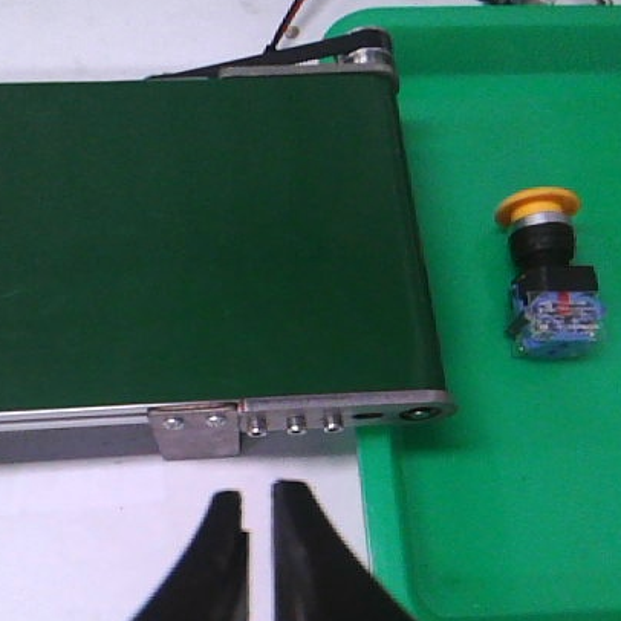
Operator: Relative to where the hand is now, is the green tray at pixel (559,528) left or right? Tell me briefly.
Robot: Going by the photo, right.
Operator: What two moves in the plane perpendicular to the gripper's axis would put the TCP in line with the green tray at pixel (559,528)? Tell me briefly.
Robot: Shift 12.5cm to the right and 11.6cm down.
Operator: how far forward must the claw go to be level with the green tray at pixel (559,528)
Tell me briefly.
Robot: The green tray at pixel (559,528) is 17.5cm ahead.
